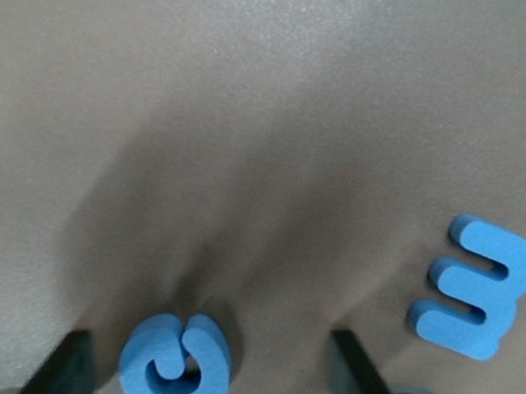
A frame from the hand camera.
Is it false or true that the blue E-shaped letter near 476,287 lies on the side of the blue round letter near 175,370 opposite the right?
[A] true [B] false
B
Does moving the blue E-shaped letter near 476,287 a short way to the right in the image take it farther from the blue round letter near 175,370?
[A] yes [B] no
A
